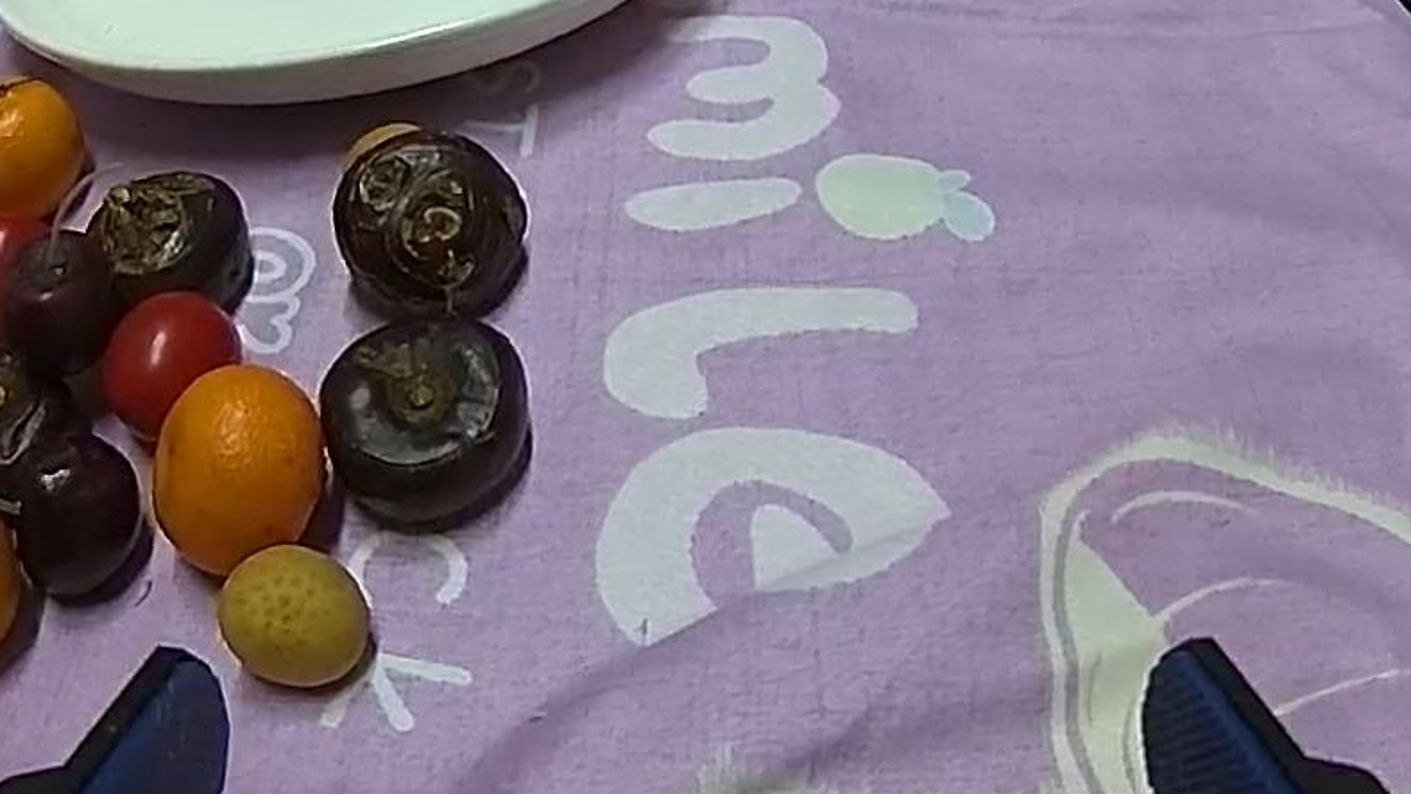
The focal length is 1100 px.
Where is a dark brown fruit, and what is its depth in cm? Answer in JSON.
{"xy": [421, 404], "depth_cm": 19.9}
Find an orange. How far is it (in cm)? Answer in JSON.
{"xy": [242, 459], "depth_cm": 18.0}
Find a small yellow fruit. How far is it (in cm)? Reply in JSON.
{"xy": [292, 613], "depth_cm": 17.2}
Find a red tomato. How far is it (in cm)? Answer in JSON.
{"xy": [172, 339], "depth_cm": 20.3}
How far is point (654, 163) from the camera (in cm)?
27.2
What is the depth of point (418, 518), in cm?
19.7
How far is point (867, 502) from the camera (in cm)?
21.0
